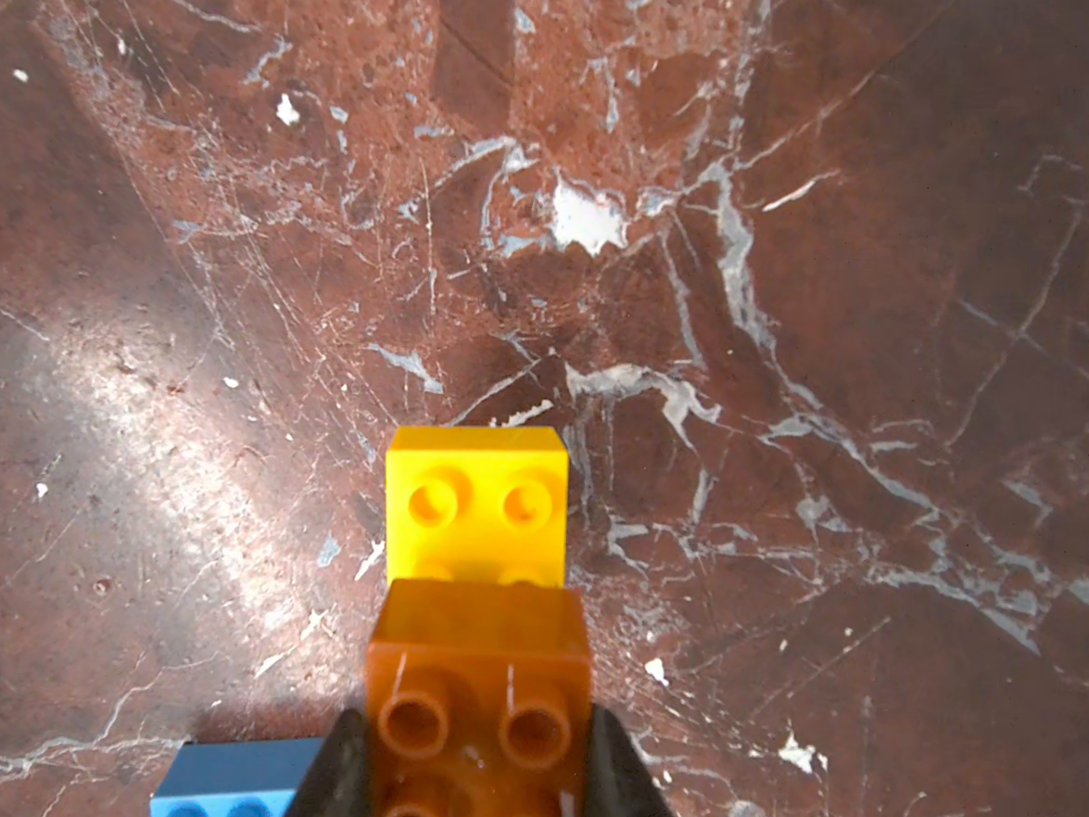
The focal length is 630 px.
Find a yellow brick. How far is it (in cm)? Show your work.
Location: (475, 484)
Edges: (386, 506), (565, 507)
Apparent span = √((565 - 386)² + (507 - 506)²) = 179 px
Physical span ≈ 3.1 cm
Distance = focal length · physical span / apparent span = 630 · 3.1 / 179 = 10.9 cm
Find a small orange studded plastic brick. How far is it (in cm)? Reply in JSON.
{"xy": [475, 650], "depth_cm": 8.8}
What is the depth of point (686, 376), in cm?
16.6
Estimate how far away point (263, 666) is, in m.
0.176
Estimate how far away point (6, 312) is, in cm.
16.1
